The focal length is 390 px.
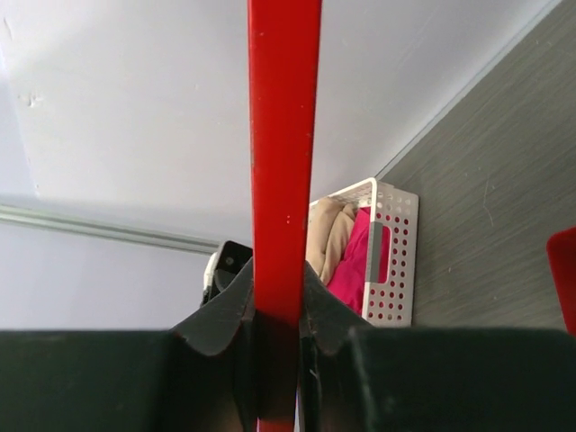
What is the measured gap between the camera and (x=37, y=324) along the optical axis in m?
0.76

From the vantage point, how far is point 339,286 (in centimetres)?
58.1

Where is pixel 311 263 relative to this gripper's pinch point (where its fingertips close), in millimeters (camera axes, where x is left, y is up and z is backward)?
(-42, -55, -464)

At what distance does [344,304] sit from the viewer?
0.322 feet

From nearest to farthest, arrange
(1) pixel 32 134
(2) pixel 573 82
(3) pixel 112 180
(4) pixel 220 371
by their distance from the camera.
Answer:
(4) pixel 220 371, (2) pixel 573 82, (1) pixel 32 134, (3) pixel 112 180

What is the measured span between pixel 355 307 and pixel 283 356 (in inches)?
17.96

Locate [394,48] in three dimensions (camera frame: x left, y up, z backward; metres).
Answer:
(-0.134, 0.210, -0.489)

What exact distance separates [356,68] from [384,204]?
0.18m

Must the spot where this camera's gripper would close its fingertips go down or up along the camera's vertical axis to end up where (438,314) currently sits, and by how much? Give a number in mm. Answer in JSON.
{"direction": "down", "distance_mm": 104}

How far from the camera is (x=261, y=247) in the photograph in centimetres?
8.4

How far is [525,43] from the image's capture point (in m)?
0.44

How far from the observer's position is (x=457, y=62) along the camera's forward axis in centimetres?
50.5

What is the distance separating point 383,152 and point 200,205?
0.39 meters

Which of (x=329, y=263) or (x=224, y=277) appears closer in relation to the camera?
(x=224, y=277)

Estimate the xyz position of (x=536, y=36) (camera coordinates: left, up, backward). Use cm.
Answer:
(-27.4, 19.7, -42.7)

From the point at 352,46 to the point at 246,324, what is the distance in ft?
1.55

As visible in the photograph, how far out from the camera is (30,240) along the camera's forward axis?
81.5 centimetres

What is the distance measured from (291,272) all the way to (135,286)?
2.780ft

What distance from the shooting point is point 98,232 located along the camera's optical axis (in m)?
0.86

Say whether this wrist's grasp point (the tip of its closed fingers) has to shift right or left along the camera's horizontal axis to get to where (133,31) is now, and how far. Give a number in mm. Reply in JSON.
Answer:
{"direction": "left", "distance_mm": 184}

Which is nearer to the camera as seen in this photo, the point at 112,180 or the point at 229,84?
the point at 229,84

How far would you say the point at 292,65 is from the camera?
0.07 meters

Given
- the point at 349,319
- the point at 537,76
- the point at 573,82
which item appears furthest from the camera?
the point at 537,76

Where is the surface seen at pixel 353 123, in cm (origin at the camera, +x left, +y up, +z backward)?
(-10.1, 14.2, -60.3)

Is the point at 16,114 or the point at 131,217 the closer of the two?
the point at 16,114

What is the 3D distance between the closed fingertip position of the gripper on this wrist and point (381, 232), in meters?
0.39

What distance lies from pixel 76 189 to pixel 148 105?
0.30 metres
